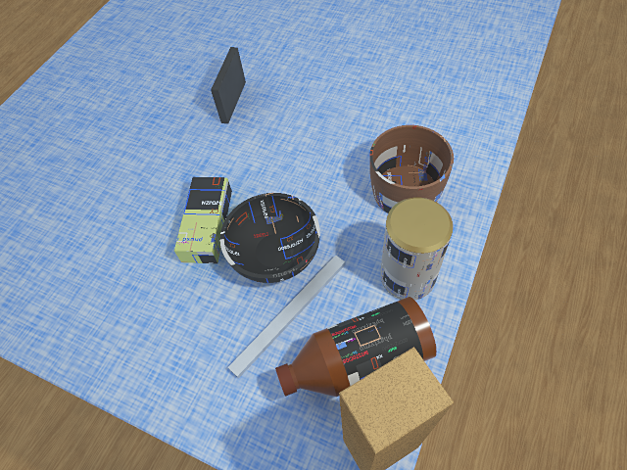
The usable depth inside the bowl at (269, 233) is 4.2 cm.
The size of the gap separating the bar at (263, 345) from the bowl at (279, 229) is 1.7 cm.
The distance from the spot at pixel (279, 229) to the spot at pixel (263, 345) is 15.4 cm.
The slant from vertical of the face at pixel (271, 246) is 90 deg.
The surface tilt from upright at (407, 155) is 8 deg.
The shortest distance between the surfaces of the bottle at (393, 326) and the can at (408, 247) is 1.3 cm.
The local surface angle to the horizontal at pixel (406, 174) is 0 deg.
